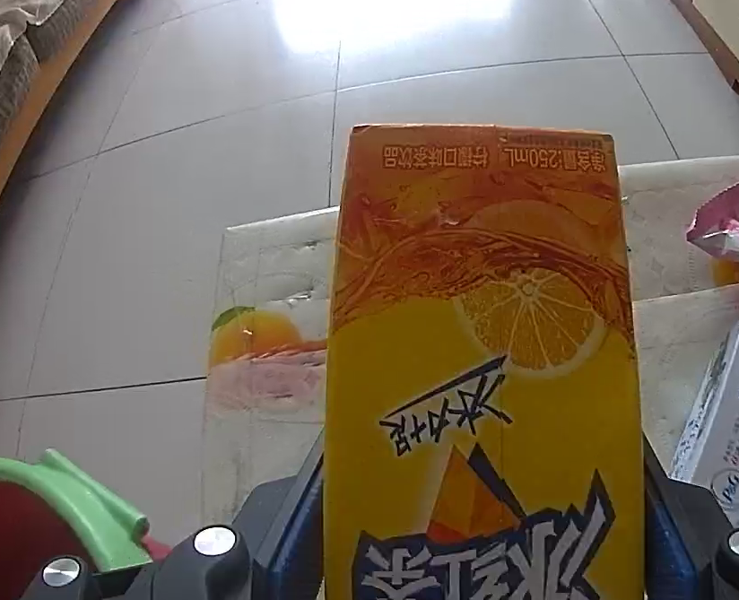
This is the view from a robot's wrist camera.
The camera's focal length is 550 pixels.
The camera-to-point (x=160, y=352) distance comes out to 0.823 m.
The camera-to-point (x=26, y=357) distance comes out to 0.893 m.
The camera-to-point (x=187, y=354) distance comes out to 0.810 m.
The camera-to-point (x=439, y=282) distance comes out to 0.097 m.
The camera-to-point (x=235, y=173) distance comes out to 0.996 m.
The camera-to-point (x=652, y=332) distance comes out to 0.211 m.
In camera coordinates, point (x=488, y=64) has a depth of 1.019 m.
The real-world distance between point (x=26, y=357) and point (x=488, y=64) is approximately 1.061 m.
